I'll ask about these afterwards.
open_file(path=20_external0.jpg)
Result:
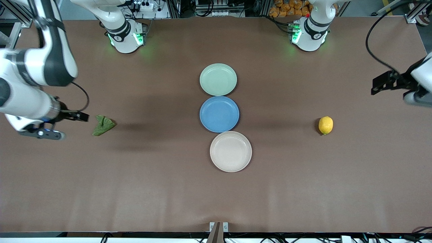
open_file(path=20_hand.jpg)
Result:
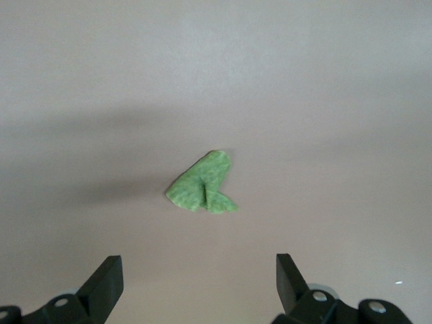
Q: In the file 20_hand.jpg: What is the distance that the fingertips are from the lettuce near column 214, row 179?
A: around 258 millimetres
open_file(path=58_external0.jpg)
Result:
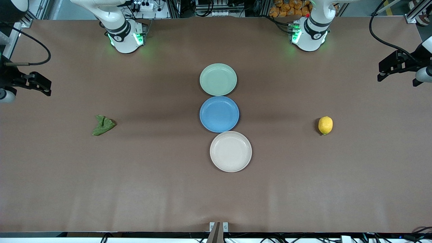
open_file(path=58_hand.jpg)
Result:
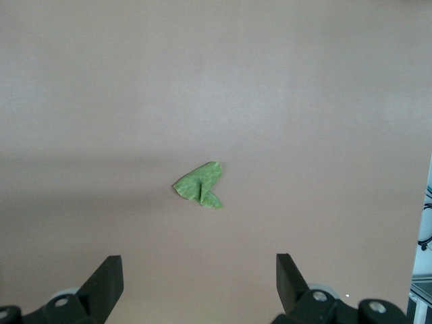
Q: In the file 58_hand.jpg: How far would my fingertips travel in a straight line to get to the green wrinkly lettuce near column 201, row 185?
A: around 439 millimetres
